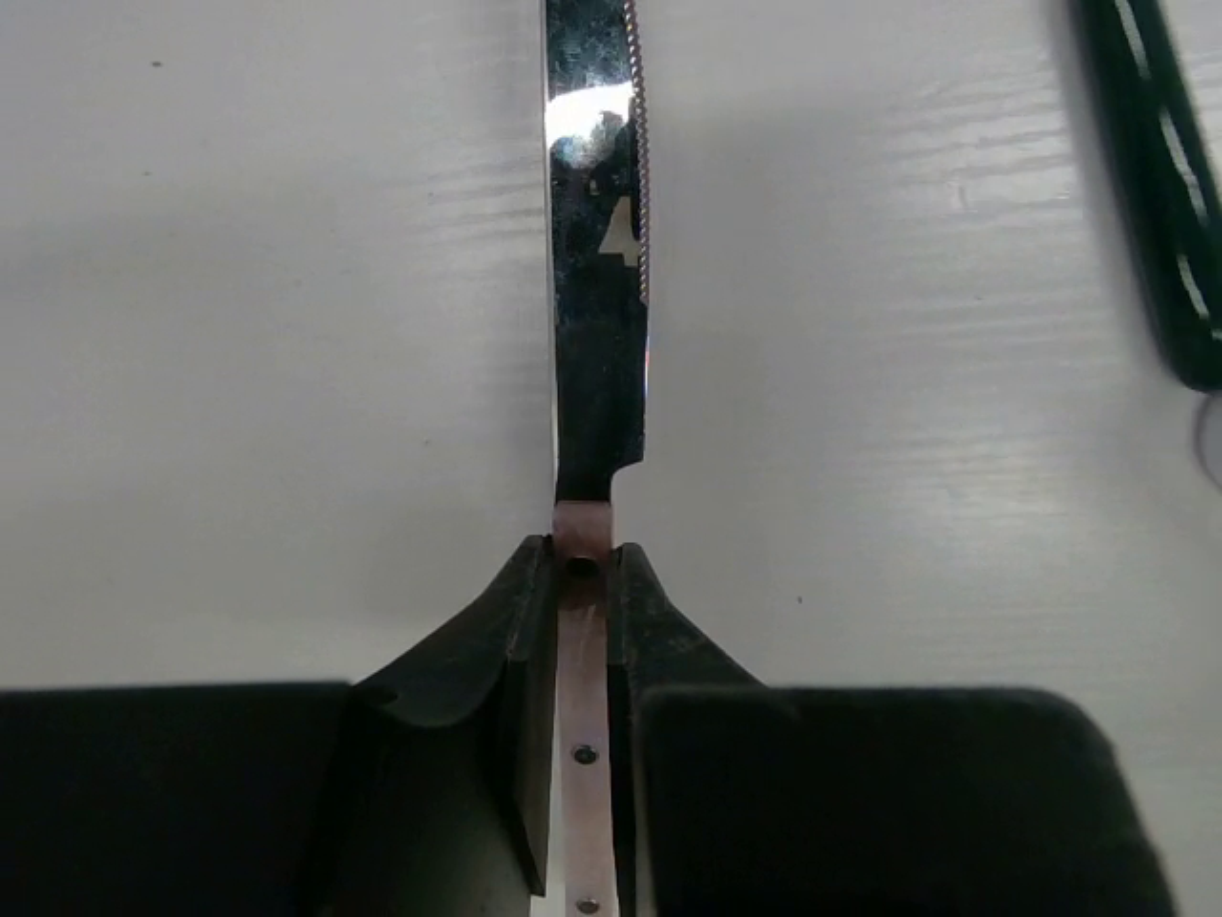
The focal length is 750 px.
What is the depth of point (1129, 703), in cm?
17.1
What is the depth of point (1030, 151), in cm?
13.7
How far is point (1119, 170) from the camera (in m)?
0.136
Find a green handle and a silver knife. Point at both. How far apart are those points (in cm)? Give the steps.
Green handle: pixel (1148, 123), depth ≈ 12.9 cm
Silver knife: pixel (592, 37), depth ≈ 11.7 cm
Difference across the image ≈ 9.7 cm
Depth difference = 12.9 − 11.7 = 1.2 cm
Distance = √(difference across the image² + depth difference²) = √(9.7² + 1.2²) = 9.8 cm
